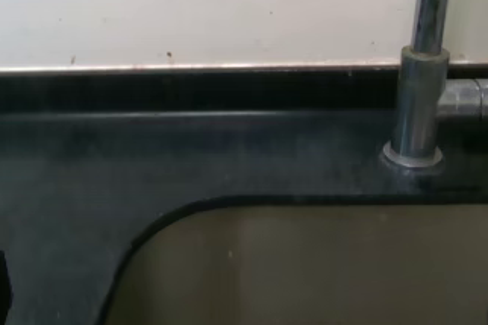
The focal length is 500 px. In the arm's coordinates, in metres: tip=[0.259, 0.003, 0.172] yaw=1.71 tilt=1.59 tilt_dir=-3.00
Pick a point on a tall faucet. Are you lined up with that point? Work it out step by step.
Tall faucet: pixel (425, 31)
Spot straight below the gripper: below the image
Offset right in the image ≈ 0.127 m
Offset up in the image ≈ 0.302 m
Image right, in the arm's axes = (cos(yaw), sin(yaw)) = (cos(1.71), sin(1.71)) = (-0.139, 0.990)
Image up, in the arm's axes = (-sin(yaw), cos(yaw)) = (-0.990, -0.139)
Move = offset right × image right + offset up × image up = 0.127 × (-0.139, 0.990) + 0.302 × (-0.990, -0.139) = (-0.317, 0.084) m
New position = tip + move = (0.259, 0.003) + (-0.317, 0.084) = (-0.058, 0.087) m
Length of the move = √((-0.317)² + 0.084²) = 0.328 m
Lined up (within 0.02 m)? 0.328 ≥ 0.02, so no
